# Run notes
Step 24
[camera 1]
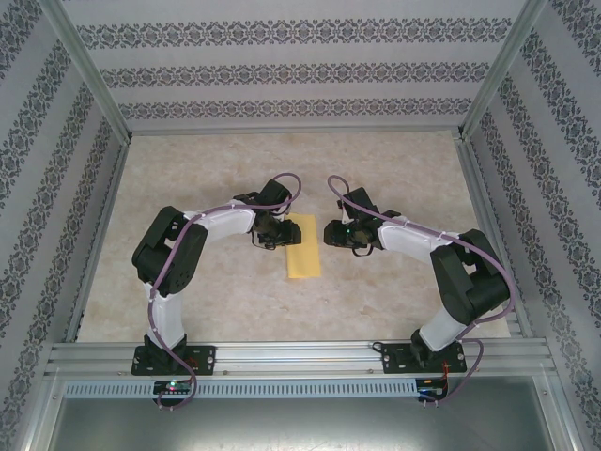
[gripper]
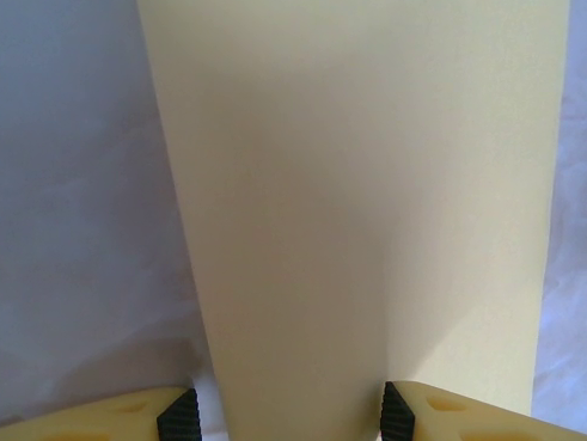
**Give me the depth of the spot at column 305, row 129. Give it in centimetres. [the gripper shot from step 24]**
8.4cm

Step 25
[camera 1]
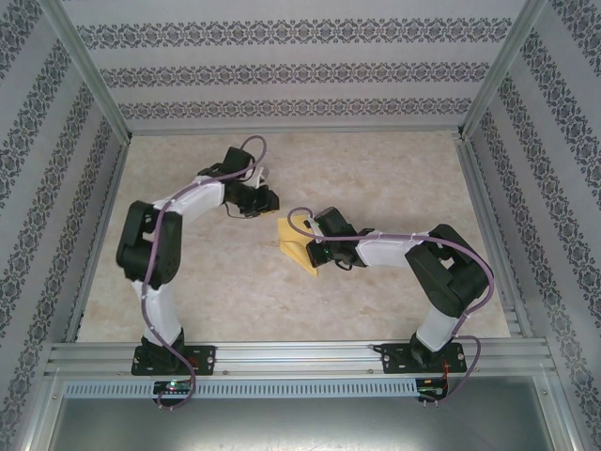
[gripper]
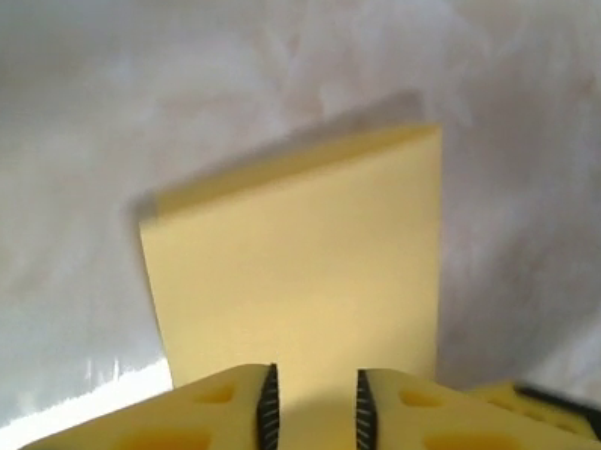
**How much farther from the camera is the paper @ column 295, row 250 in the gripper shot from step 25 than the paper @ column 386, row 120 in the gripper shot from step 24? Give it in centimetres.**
8.5cm

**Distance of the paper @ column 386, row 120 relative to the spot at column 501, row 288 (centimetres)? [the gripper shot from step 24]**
5.8cm

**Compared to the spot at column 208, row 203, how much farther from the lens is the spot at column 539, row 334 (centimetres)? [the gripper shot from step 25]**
12.8cm

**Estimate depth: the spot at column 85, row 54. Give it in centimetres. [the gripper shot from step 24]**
6.7cm

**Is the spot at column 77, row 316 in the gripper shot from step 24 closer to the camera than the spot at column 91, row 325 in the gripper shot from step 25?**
Yep

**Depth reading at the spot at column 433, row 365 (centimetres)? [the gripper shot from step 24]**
11.6cm

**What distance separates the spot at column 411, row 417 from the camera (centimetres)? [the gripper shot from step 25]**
7.5cm

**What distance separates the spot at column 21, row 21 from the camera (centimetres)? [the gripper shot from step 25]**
12.0cm

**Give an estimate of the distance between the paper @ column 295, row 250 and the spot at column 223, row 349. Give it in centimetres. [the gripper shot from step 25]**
3.4cm

